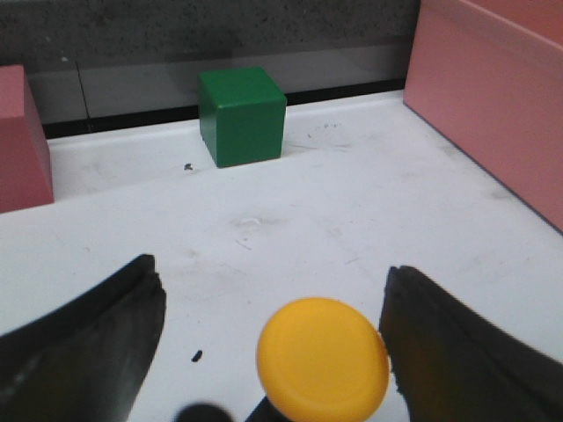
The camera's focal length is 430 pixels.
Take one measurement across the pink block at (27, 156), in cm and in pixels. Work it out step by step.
True size ≈ 7.6 cm
Opposite edges: (27, 78), (27, 207)
Size in pixels = 207 - 78 = 129 px
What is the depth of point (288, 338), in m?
0.124
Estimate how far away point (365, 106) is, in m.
0.388
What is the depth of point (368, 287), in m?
0.235
